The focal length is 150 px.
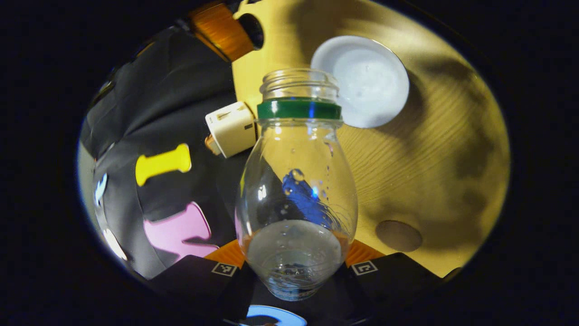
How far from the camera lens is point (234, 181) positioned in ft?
1.69

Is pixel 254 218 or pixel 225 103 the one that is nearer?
pixel 254 218

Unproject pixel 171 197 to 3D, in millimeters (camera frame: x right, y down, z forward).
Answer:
(-456, 135, 394)

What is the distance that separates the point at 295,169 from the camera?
70 mm

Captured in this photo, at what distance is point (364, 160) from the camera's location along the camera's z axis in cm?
16.8

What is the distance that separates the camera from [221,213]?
1.405 ft

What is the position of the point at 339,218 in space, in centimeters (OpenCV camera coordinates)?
(2.5, 3.2, 7.2)

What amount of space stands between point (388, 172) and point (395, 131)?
57 mm

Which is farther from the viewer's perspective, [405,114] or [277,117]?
[405,114]

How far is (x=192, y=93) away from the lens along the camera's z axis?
396mm

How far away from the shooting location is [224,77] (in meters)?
0.43

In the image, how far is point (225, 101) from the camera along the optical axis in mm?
566

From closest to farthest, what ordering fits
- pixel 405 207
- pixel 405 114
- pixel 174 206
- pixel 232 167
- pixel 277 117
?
pixel 277 117 → pixel 405 114 → pixel 405 207 → pixel 174 206 → pixel 232 167

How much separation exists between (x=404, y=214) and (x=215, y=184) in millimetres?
552

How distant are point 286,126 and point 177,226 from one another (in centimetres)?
54.6

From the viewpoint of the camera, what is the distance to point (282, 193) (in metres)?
0.07

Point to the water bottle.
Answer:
(296, 190)

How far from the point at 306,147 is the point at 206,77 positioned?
59.4 cm
